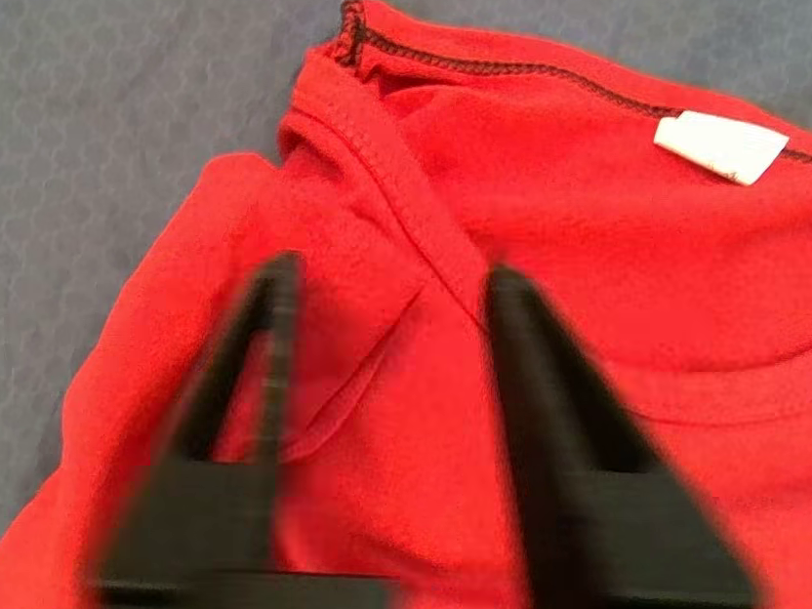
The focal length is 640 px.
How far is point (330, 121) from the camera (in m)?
0.149
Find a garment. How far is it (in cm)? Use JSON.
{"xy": [755, 299], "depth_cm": 16.5}
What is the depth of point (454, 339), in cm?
14.9
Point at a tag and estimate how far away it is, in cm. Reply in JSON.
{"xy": [725, 145], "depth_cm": 16.5}
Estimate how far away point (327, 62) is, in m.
0.157
